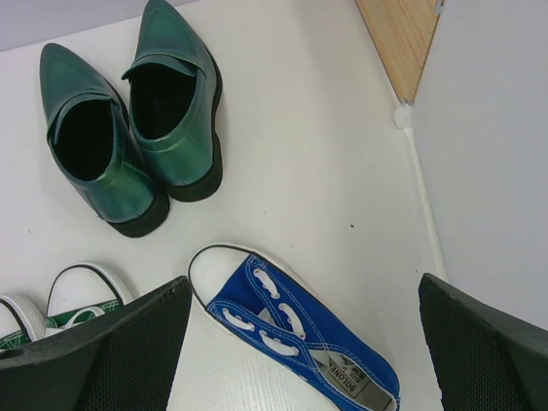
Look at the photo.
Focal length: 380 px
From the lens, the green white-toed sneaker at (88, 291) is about 39.2 centimetres away.
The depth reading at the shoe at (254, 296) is 38.1 centimetres.
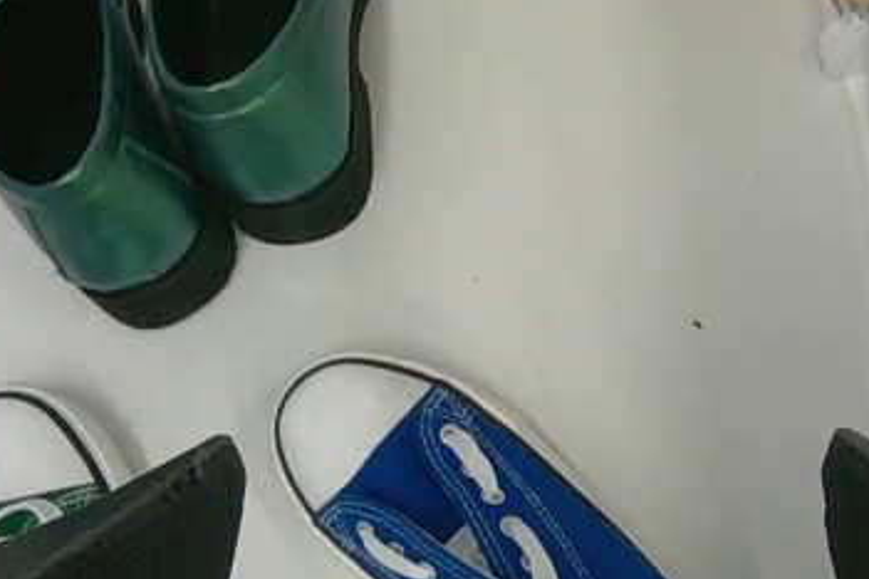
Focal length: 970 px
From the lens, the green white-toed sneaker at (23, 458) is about 39.8 centimetres away.
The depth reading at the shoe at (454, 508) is 37.5 centimetres.
